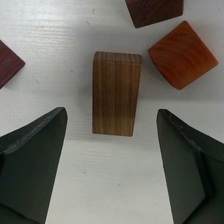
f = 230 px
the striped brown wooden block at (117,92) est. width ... 2.9 cm.
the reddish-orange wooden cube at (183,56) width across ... 2.9 cm.
